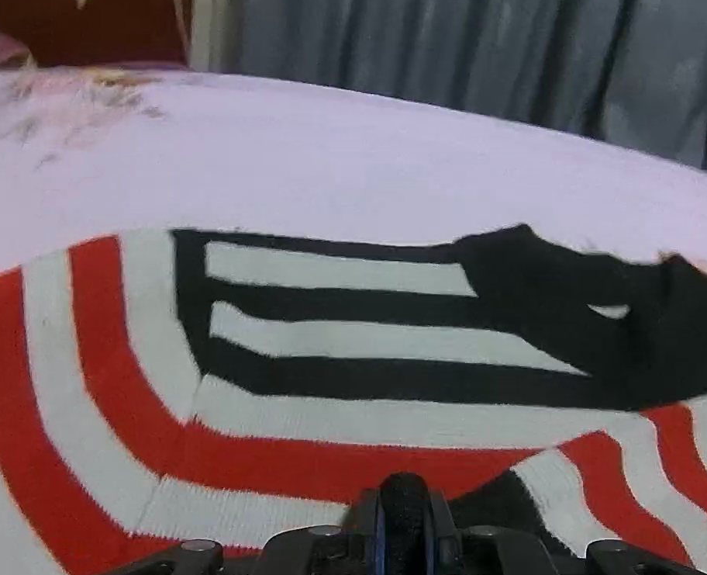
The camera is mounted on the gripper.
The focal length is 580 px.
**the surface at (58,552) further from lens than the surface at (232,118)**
nope

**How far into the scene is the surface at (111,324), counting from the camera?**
From the viewpoint of this photo, the surface at (111,324) is 18.9 cm away.

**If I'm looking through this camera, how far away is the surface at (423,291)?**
Measured from the camera, the surface at (423,291) is 23.9 cm away.

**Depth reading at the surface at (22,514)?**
From the viewpoint of this photo, the surface at (22,514) is 12.7 cm away.

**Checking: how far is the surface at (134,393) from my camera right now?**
The image puts the surface at (134,393) at a depth of 16.9 cm.

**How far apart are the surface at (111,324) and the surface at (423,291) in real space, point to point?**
From the surface at (111,324) to the surface at (423,291) it is 12.4 cm.

